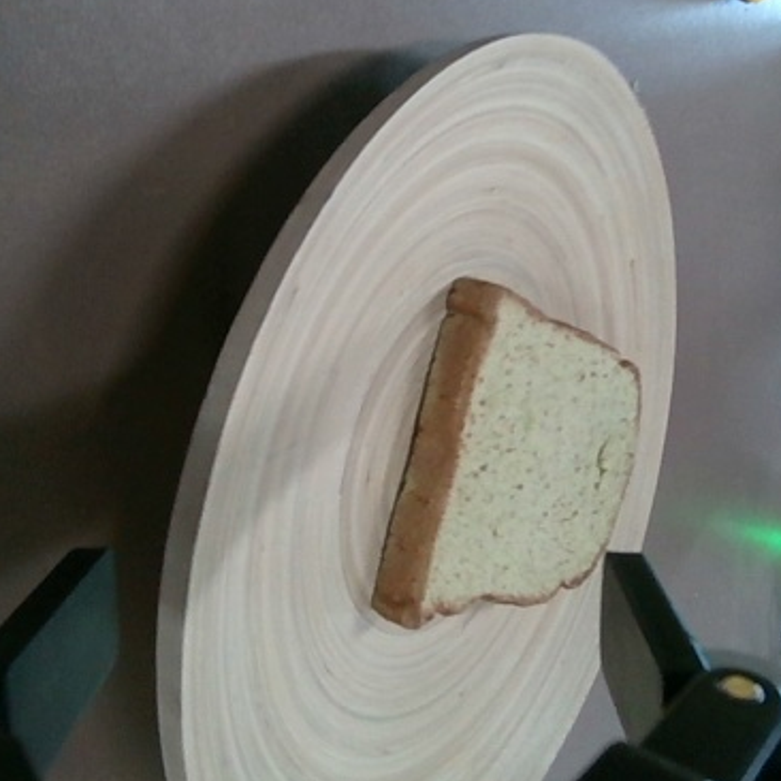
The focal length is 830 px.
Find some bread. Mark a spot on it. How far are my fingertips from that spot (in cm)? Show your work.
Where the fingertips would meet: at (358, 601), depth ≈ 16.4 cm
Bread: at (528, 417), depth ≈ 30.6 cm
Forward = object depth − fingertip depth = 30.6 − 16.4 = 14.2 cm
Right of the fingertips ≈ 5.4 cm
Down from the fingertips ≈ -1.5 cm
Total distance = √(forward² + right² + down²) = √(14.2² + 5.4² + (-1.5)²) = 15.3 cm
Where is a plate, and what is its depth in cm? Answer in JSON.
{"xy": [511, 171], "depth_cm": 28.7}
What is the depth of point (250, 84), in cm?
22.4
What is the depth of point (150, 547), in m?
0.22
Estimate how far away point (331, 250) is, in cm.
20.5
